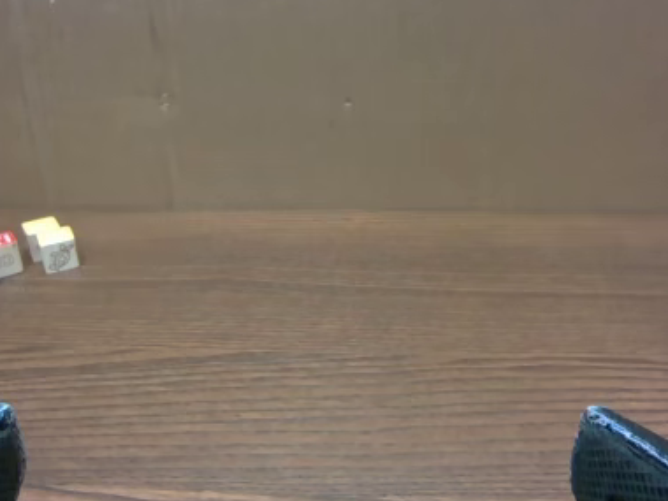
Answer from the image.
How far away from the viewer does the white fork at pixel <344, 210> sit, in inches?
can't see any white fork
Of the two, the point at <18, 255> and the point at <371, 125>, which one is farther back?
the point at <371, 125>
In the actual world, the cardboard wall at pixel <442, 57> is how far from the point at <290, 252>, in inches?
9.4 inches
